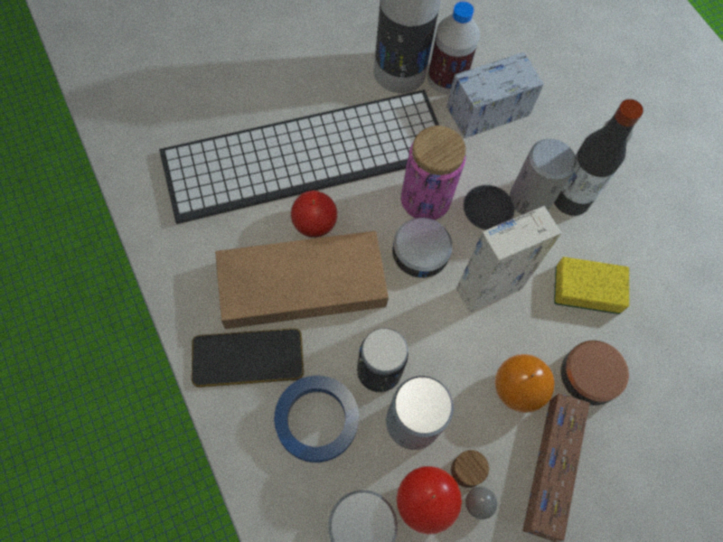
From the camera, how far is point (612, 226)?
3.468 ft

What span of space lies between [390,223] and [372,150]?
12.2cm

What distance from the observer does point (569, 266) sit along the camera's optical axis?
99.0cm

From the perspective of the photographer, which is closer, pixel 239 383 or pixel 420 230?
pixel 239 383

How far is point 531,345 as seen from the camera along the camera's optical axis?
976 millimetres

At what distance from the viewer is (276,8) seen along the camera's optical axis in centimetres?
119.5

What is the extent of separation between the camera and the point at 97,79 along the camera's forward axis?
3.675 feet

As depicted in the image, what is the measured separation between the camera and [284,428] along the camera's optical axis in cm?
89.2

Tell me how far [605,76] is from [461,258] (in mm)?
434

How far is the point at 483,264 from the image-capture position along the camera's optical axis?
86.8cm

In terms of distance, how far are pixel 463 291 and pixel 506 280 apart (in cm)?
7.8

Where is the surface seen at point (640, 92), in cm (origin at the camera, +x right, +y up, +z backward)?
(46.8, 30.0, -115.9)

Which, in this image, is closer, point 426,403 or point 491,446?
point 426,403

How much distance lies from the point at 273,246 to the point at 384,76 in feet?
1.149

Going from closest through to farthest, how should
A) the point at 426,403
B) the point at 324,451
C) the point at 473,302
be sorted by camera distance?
the point at 426,403
the point at 324,451
the point at 473,302

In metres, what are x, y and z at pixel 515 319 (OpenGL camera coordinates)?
(0.221, -0.069, -0.990)

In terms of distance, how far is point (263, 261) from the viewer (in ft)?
3.168

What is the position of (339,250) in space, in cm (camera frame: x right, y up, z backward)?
(-3.1, 2.9, -97.7)

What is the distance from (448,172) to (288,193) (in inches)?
10.06

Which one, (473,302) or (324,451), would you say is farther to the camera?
(473,302)

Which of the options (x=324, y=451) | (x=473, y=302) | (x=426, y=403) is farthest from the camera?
(x=473, y=302)

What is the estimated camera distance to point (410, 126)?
43.10 inches

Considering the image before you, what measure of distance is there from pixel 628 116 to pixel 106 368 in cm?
120.5
